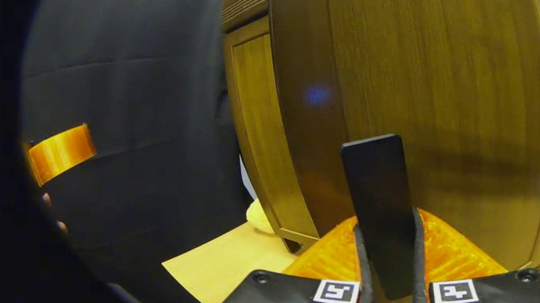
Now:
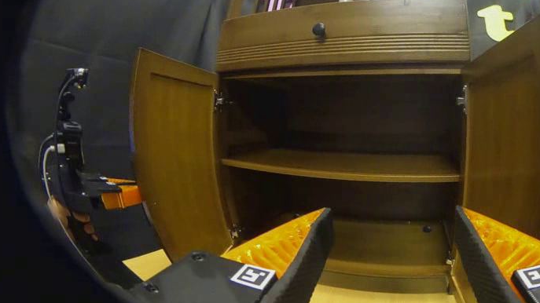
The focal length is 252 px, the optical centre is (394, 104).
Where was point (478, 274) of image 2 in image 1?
on the gripper
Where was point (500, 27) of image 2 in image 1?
out of view
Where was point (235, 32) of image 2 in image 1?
out of view
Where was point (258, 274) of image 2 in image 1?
on the gripper
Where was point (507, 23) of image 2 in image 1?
out of view
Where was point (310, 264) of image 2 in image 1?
on the gripper
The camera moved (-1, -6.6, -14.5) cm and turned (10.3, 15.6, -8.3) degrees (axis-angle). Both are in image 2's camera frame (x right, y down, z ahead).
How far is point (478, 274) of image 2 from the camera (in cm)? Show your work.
Match in image 1: it moves with the camera, so can't triangulate
Estimated depth ≈ 8.5 cm
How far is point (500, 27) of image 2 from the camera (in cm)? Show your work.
Match in image 1: out of view, so can't triangulate
Estimated depth ≈ 120.3 cm
